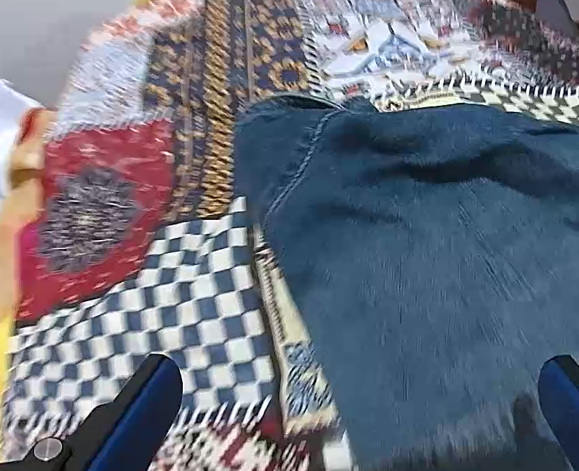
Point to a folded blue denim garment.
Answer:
(497,291)

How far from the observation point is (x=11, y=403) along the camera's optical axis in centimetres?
24.3

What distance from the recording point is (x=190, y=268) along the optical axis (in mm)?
275

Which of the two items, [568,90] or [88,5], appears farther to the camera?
[88,5]

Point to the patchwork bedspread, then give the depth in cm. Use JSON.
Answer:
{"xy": [164, 291], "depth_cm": 27.1}

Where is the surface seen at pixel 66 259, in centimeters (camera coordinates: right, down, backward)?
(-20.7, 2.1, -35.4)

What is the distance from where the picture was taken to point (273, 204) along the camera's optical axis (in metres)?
0.22

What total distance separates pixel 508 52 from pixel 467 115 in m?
0.29

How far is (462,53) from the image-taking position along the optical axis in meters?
0.40

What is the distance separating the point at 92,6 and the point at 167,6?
85.0 cm

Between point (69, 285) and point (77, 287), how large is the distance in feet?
0.05

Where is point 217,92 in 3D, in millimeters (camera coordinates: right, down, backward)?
(-74, -140, -406)

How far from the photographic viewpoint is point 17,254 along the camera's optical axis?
0.37 metres

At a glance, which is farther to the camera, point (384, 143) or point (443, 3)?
point (443, 3)

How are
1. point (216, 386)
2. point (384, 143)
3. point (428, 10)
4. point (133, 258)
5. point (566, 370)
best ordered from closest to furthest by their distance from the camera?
point (566, 370) < point (384, 143) < point (216, 386) < point (133, 258) < point (428, 10)

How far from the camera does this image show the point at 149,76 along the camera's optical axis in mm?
433

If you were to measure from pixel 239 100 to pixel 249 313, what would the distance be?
0.23 metres

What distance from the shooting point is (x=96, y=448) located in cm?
7.1

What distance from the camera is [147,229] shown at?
0.34 m
